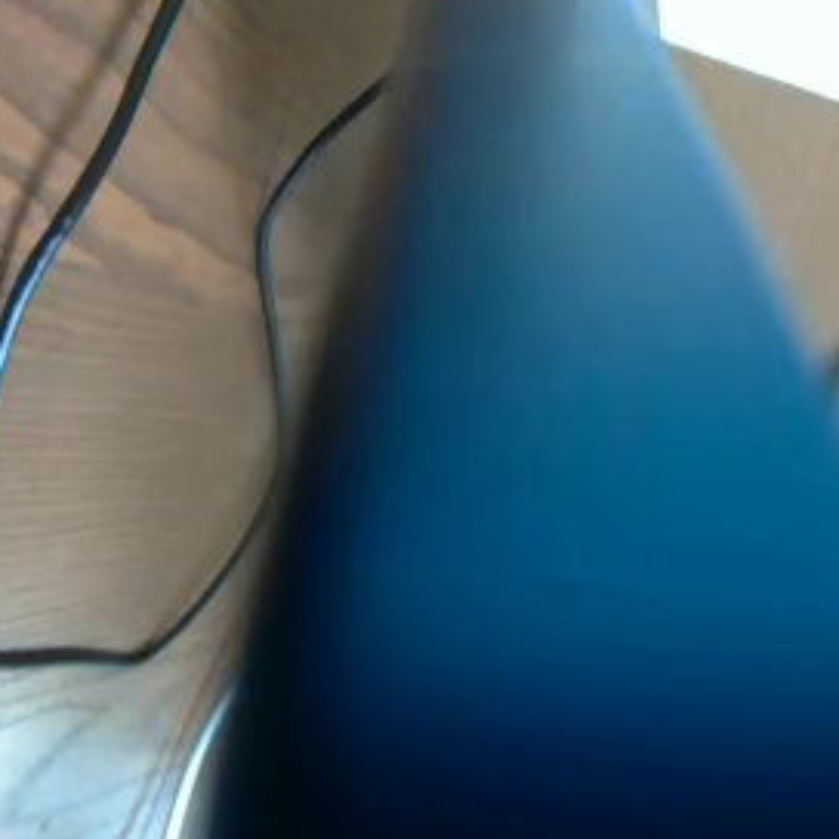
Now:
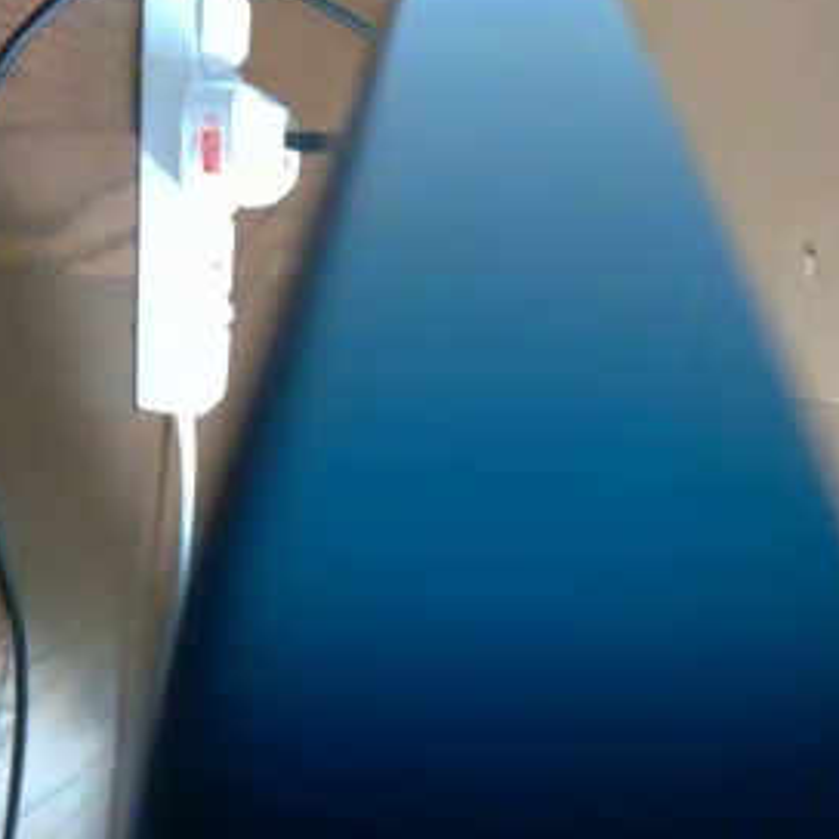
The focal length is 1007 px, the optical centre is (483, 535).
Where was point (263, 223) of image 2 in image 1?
hidden
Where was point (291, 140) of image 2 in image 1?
hidden
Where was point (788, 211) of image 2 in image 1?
out of view
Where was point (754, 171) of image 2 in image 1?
out of view
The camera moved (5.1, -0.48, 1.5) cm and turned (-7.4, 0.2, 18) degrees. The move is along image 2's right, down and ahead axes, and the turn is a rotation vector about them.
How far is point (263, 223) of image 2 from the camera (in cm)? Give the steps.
Match in image 1: hidden, so can't triangulate
Estimated depth ≈ 58.0 cm
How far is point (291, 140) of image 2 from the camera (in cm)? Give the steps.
Match in image 1: hidden, so can't triangulate
Estimated depth ≈ 46.8 cm
